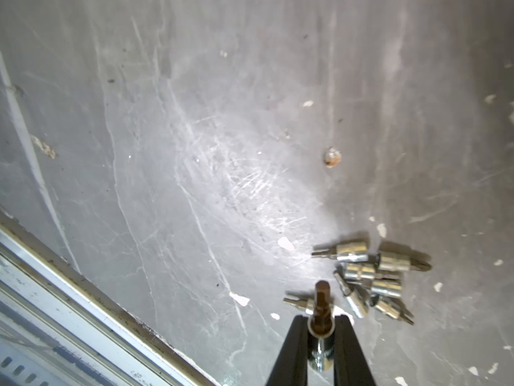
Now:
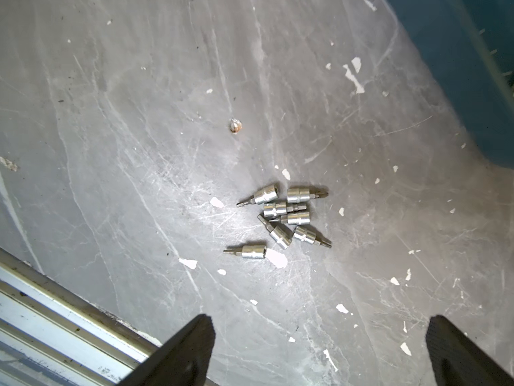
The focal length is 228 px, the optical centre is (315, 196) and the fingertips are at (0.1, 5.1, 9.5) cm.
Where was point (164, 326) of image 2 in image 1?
[202, 351]
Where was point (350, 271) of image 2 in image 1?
[425, 349]
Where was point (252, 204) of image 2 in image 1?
[330, 259]
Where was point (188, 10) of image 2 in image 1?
out of view
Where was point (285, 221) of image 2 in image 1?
[368, 287]
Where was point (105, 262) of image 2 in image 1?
[147, 278]
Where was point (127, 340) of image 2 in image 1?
[162, 354]
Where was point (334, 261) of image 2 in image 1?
[409, 336]
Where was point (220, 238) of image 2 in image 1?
[282, 282]
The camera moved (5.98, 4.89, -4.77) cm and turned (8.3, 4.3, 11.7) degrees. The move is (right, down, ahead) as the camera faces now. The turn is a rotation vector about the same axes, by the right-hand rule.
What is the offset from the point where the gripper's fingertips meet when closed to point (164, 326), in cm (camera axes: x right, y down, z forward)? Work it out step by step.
Match in image 1: (202, 351)
Lens distortion: small
With the camera's turn undone = (202, 351) rotated by (-8.3, -4.3, -11.7) degrees = (207, 439)
Parallax in y = 439 - 326 = 113 px
Pixels from centre = 439 - 196 = 243 px
Depth = (focal length * move down - pixels from centre * move ahead) / parallax = (228 * 4.89 - 243 * (-4.77)) / 113 = (1114.92 - (-1159.11)) / 113 = 2274.03 / 113 = 20.1 cm
Right of the camera ≈ -13.3 cm
Down from the camera ≈ 10.7 cm
Offset = (right, down, depth) - fingertips = (-13.3, 10.7, 20.1) - (0.1, 5.1, 9.5) = (-13.4, 5.6, 10.6) cm
Between the fingers? no
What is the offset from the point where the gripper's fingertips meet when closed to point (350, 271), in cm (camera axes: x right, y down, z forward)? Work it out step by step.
Match in image 1: (425, 349)
Lens distortion: small
With the camera's turn undone = (425, 349) rotated by (-8.3, -4.3, -11.7) degrees = (449, 368)
Parallax in x = 449 - 350 = 99 px
Pixels from centre = 449 - 315 = 134 px
Depth = (focal length * move right - pixels from centre * move ahead) / parallax = (228 * 5.98 - 134 * (-4.77)) / 99 = (1363.44 - (-639.18)) / 99 = 2002.62 / 99 = 20.2 cm
Right of the camera ≈ 3.1 cm
Down from the camera ≈ 6.2 cm
Offset = (right, down, depth) - fingertips = (3.1, 6.2, 20.2) - (0.1, 5.1, 9.5) = (3.0, 1.1, 10.7) cm
Between the fingers? no
